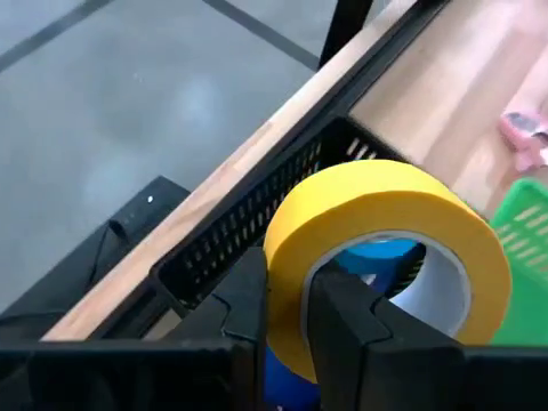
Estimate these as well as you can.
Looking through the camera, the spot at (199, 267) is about 8 inches away.
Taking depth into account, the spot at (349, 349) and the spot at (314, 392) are 5 inches apart.
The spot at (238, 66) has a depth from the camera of 54 inches.
